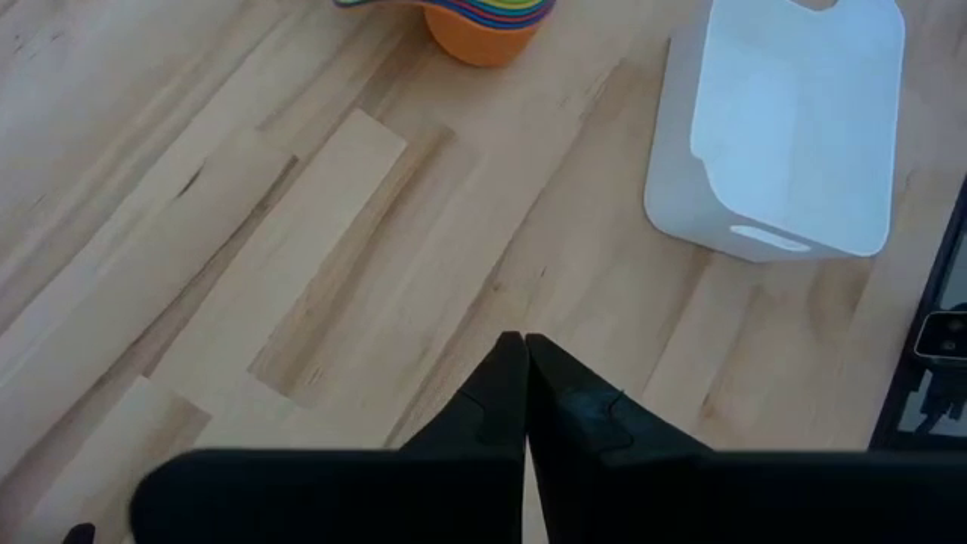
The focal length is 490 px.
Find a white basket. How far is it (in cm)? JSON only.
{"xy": [771, 186], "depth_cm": 39.3}
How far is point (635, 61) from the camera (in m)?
0.379
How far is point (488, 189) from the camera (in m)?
0.336
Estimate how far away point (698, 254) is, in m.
0.371
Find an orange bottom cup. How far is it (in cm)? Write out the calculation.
Location: (485, 46)
Opposite edges: (432, 31), (524, 47)
Size in pixels = √((524 - 432)² + (47 - 31)²) = 93 px
Actual size ≈ 6.1 cm
Distance = focal length × actual size / size in pixels = 490 × 6.1 / 93 = 32.1 cm
